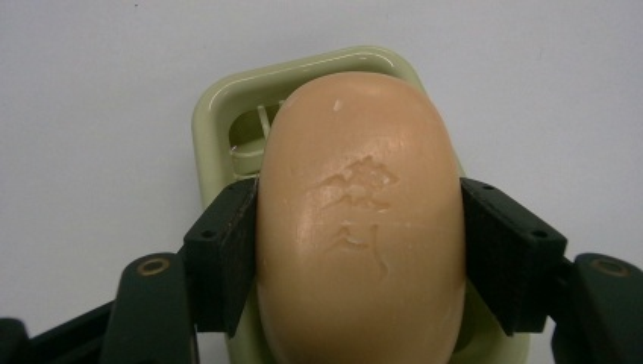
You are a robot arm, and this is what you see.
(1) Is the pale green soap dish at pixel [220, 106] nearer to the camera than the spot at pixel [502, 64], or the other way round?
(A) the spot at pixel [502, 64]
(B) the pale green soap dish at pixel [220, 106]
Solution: B
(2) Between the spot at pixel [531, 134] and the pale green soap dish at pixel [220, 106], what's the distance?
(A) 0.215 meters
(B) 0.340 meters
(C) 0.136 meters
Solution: C
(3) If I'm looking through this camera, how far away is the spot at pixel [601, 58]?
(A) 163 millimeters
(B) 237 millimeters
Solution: A
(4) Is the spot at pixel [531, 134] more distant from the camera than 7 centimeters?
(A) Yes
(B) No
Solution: A
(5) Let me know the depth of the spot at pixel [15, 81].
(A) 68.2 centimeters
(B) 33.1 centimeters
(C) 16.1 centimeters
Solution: C
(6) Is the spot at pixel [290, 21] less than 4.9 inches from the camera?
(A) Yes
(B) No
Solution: B
